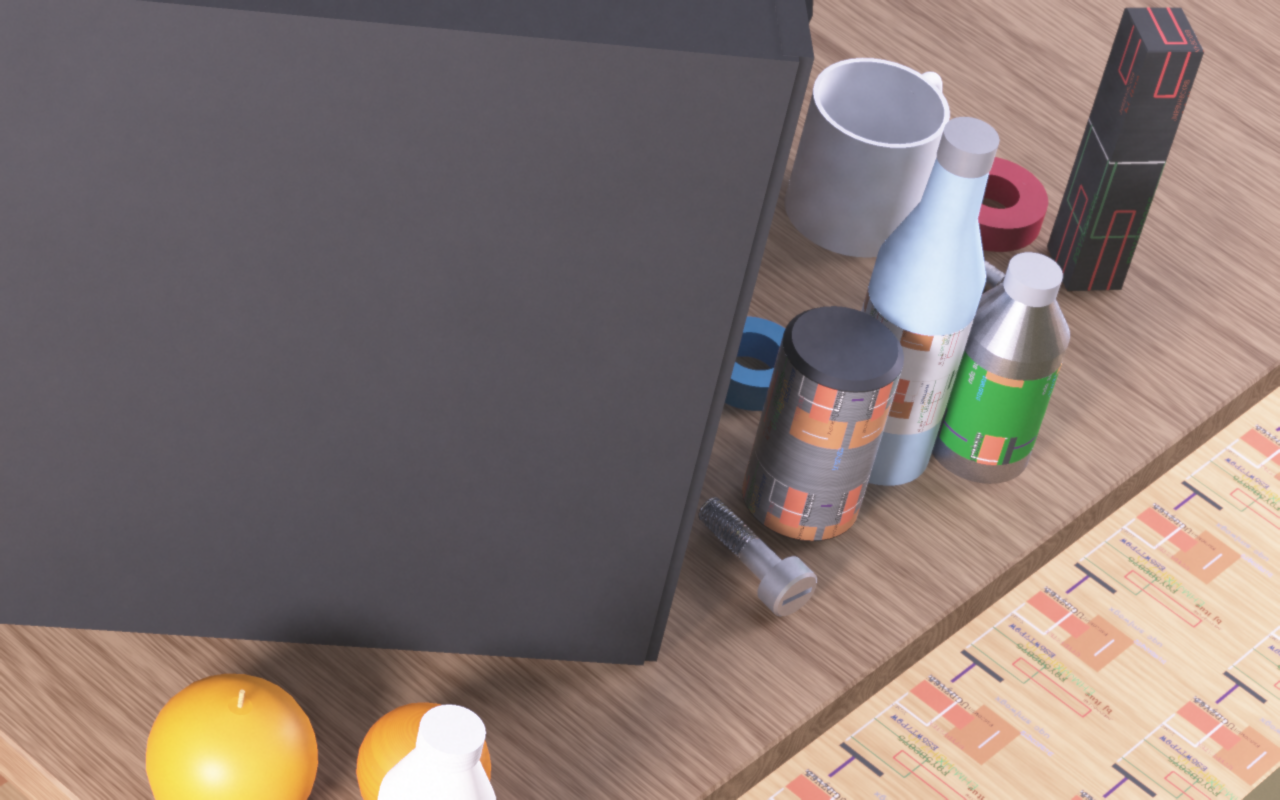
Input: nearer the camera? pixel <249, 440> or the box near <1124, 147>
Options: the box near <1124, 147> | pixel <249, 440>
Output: pixel <249, 440>
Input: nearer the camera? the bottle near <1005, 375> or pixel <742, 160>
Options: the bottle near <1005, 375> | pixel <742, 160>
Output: pixel <742, 160>
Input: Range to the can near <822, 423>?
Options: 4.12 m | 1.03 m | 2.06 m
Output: 2.06 m
